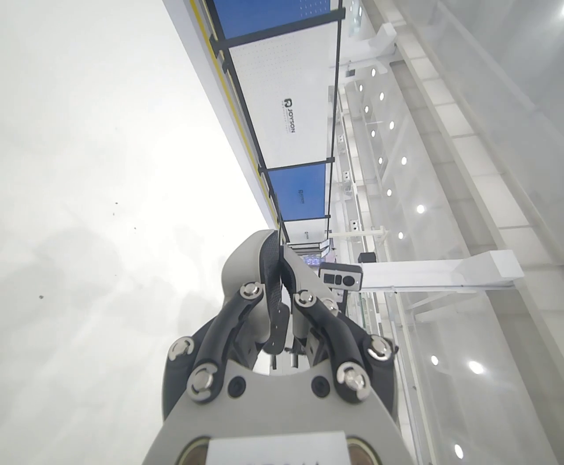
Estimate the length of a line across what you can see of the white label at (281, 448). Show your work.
Real size ~ 3.4 cm
Edge pixels: (208, 448), (347, 448)
Size in the image = 347 - 208 = 139 px
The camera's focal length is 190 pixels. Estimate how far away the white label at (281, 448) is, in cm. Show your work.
Distance from the camera = focal length * real size / size in the image = 190 * 3.4 / 139 = 4.6 cm
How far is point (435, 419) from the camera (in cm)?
313.8
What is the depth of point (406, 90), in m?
3.865
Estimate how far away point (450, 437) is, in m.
2.881
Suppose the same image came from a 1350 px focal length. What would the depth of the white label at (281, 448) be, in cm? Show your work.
Distance from the camera = focal length * real size / size in the image = 1350 * 3.4 / 139 = 33.0 cm
